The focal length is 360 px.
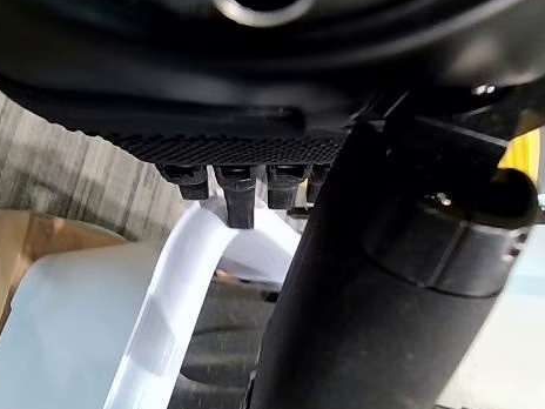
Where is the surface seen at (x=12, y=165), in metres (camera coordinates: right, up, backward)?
(-0.375, 0.056, -0.509)

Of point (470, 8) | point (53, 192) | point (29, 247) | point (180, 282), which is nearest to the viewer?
point (470, 8)

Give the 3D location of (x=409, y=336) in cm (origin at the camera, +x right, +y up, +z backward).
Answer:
(2.5, -2.4, -6.4)

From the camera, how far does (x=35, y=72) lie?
55 mm

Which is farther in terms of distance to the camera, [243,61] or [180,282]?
[180,282]

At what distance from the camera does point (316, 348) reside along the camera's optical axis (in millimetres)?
69

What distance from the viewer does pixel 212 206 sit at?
0.716 feet

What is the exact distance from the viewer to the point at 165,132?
68 mm

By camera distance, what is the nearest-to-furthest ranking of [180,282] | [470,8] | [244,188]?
[470,8] → [244,188] → [180,282]

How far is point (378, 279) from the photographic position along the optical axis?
0.203 feet

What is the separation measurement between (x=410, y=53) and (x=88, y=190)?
0.635 metres

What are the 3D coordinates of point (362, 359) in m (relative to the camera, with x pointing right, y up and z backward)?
(0.017, -0.030, -0.067)

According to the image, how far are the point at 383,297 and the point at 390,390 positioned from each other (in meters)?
0.021

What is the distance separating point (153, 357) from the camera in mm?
184

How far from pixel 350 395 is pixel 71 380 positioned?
0.679 feet

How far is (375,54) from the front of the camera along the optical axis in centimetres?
5.1

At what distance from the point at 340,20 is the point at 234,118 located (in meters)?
0.022

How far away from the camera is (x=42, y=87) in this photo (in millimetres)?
57

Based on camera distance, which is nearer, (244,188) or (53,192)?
(244,188)

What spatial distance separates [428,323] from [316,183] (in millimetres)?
97

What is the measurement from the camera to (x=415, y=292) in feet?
0.201

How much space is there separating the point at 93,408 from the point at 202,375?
0.323 feet
